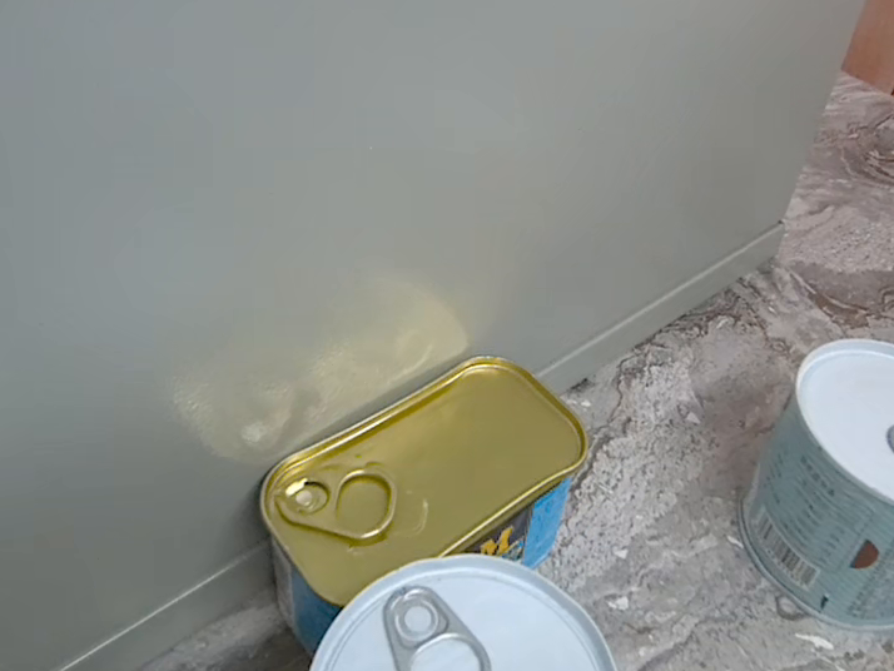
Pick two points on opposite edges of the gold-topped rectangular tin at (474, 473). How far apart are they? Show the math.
Real size ≈ 10.3 cm
Opposite edges: (272, 548), (586, 432)
Size in pixels = sqrt((586 - 272)^2 + (548 - 432)^2) = 335 px
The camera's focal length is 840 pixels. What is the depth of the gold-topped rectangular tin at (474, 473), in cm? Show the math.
Depth = focal length * real size / size in pixels = 840 * 10.3 / 335 = 25.8 cm
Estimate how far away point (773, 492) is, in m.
0.298
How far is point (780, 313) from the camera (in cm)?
42.1
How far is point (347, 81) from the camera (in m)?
0.195
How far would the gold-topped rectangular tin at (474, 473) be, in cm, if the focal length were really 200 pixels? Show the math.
Depth = focal length * real size / size in pixels = 200 * 10.3 / 335 = 6.1 cm
